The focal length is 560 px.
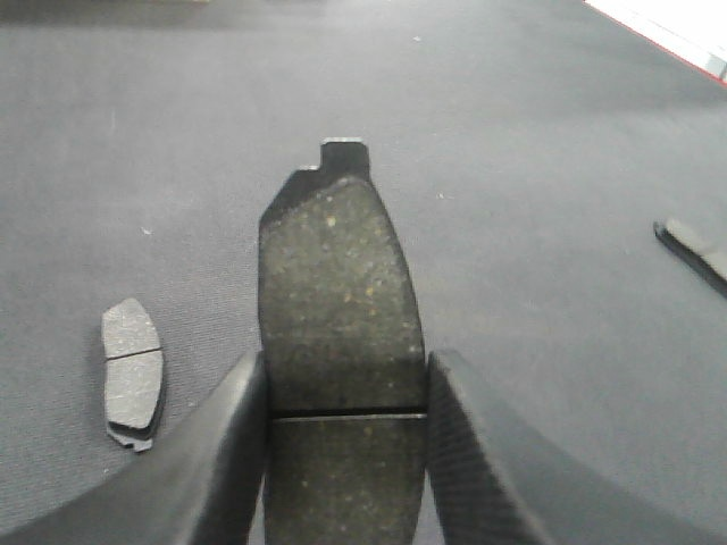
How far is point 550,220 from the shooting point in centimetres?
55.1

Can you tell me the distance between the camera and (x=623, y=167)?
2.145ft

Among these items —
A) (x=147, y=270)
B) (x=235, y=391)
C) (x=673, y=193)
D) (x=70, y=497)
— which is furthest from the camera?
(x=673, y=193)

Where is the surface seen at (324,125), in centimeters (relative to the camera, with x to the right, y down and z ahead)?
(-2.8, -13.9, 63.4)

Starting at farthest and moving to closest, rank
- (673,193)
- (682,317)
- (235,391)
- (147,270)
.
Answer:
(673,193)
(682,317)
(147,270)
(235,391)

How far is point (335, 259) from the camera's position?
0.123 m

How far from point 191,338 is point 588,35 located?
0.921m

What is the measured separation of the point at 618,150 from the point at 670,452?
0.418 m

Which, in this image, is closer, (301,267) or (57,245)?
(301,267)

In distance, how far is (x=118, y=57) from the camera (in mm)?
691

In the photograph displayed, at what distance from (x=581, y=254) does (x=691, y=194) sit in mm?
211

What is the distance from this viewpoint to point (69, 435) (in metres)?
0.325

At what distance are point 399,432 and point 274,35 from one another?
0.783 m

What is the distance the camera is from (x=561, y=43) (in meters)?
0.948

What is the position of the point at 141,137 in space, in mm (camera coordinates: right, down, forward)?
(-208, -111, 564)

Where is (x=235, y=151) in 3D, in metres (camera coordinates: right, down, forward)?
(-0.115, -0.098, 0.568)

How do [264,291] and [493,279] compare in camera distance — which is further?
[493,279]

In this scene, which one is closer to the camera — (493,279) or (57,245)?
(57,245)

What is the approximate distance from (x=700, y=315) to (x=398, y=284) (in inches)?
18.14

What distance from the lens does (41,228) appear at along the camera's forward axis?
0.448 m

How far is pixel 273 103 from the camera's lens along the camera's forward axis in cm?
65.6

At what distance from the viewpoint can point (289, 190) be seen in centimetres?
12.7

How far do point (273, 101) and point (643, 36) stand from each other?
0.759 meters
